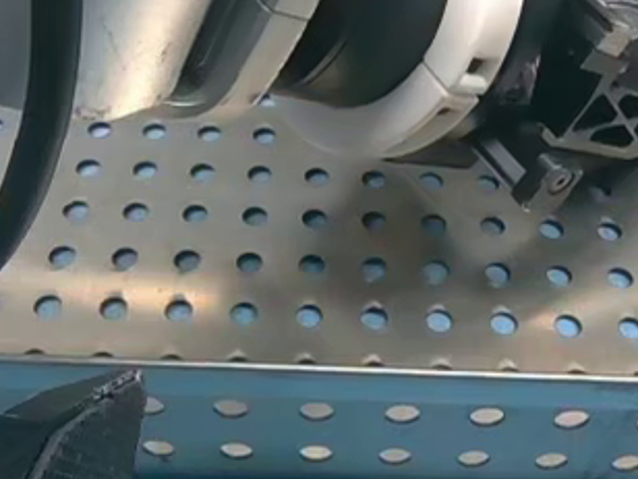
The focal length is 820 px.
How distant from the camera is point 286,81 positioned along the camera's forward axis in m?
0.153

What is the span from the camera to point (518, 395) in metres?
0.152

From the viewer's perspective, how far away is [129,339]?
18.8cm

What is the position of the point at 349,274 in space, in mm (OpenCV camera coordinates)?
(7, 9, 201)

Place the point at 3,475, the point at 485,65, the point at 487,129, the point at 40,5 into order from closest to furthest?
the point at 3,475, the point at 40,5, the point at 485,65, the point at 487,129

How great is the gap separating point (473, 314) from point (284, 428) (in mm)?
59

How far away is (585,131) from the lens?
0.181 meters

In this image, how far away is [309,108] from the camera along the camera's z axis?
17.3 cm

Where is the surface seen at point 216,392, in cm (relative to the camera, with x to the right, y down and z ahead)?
(-1.9, 2.9, 15.2)

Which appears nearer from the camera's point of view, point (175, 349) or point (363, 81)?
point (363, 81)

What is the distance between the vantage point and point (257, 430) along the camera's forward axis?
16.0 centimetres

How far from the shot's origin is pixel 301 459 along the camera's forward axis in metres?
0.167

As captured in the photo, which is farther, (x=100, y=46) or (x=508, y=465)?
(x=508, y=465)

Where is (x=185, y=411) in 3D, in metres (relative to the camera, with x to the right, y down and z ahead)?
(-0.026, 0.033, 0.157)

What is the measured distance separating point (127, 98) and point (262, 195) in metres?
0.099

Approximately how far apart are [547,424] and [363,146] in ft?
0.217

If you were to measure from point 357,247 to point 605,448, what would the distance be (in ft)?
0.253

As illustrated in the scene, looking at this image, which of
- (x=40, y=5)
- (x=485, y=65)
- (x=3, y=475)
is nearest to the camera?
(x=3, y=475)

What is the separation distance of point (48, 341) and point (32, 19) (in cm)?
10.2

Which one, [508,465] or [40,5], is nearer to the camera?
[40,5]

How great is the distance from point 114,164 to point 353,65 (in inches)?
3.83

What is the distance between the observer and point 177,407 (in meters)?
0.156

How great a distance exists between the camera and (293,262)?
20.4 centimetres
